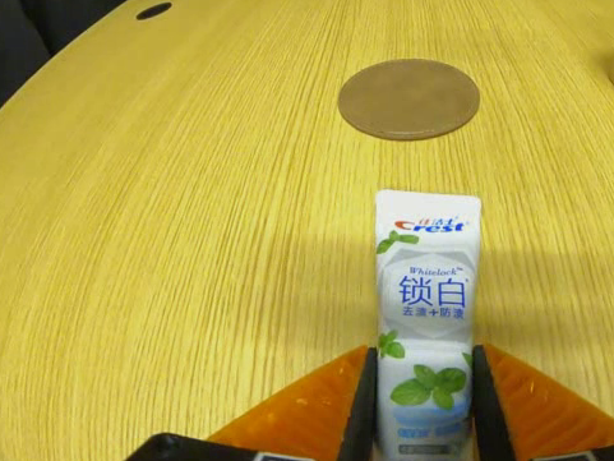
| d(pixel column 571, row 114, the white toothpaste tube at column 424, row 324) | 189 mm |
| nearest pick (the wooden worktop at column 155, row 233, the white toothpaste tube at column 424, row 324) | the white toothpaste tube |
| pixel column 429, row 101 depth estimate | 231 mm |
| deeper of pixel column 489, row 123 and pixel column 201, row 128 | pixel column 201, row 128 |
